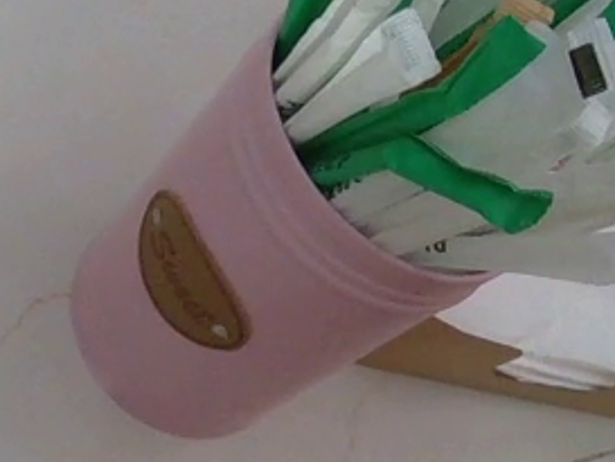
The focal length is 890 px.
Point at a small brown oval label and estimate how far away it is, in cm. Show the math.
Pixel: (192, 296)
Edge pixels: (146, 213), (223, 351)
Span in pixels = √((223 − 146)² + (351 − 213)²) = 158 px
True span ≈ 5.3 cm
Distance from the camera = focal length × true span / span in pixels = 890 × 5.3 / 158 = 29.9 cm
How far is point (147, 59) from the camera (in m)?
0.434
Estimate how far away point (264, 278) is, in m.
0.266
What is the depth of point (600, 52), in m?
0.173
